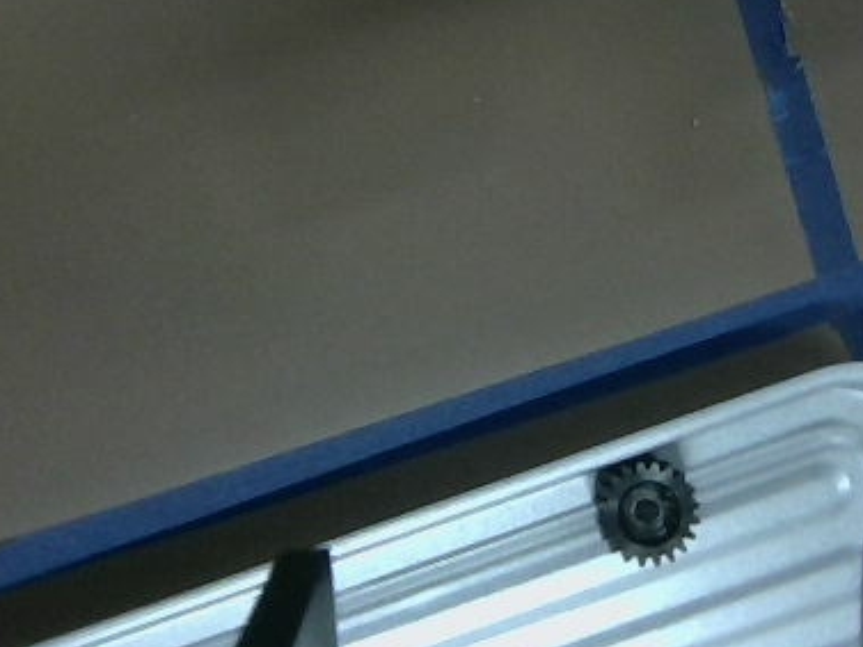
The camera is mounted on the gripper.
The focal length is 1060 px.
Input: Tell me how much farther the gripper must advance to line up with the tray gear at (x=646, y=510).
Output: It's 2.3in.
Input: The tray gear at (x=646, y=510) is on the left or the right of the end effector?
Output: Right!
